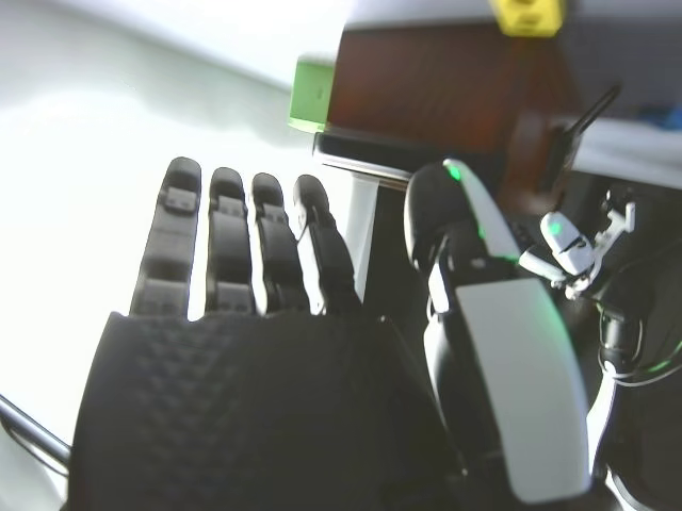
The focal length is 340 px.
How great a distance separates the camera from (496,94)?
17.0 cm

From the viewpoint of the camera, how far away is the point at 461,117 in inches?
7.01

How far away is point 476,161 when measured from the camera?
16.9 cm

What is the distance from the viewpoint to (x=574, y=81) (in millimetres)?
216

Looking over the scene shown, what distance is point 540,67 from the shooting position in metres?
0.173

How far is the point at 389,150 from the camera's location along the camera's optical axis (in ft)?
0.608

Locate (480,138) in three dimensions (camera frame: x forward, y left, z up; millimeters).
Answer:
(173, -71, 70)

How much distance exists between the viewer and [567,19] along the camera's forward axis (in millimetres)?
151

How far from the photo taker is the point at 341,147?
0.198 metres

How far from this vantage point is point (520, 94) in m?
0.165
